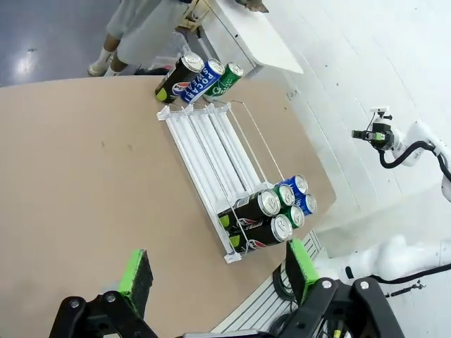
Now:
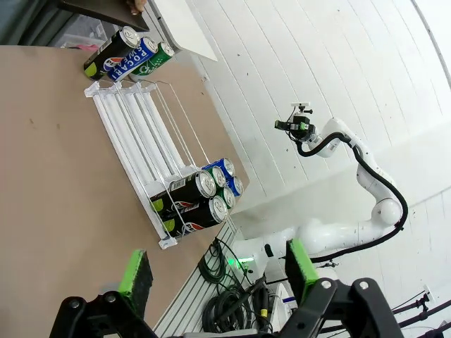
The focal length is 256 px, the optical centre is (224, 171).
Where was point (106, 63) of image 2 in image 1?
[174, 88]
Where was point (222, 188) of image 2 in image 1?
[289, 206]
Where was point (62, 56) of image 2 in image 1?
[133, 83]
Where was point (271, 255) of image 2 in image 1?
[351, 277]
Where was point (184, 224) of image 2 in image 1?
[248, 241]
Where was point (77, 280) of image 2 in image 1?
hidden
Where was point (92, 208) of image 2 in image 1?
[159, 221]
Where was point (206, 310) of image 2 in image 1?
[273, 326]
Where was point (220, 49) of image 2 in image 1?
[307, 61]
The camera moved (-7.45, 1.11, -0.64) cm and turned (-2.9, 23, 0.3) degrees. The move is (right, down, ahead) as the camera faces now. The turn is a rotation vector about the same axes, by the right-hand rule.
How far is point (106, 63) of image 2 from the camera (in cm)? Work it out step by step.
Same point in image 1: (174, 88)
Lens distortion: too large to triangulate
Depth by eye ≈ 46.9 cm
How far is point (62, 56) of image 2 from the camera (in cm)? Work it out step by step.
Same point in image 1: (133, 83)
Lens distortion: too large to triangulate
Depth by eye ≈ 42.9 cm
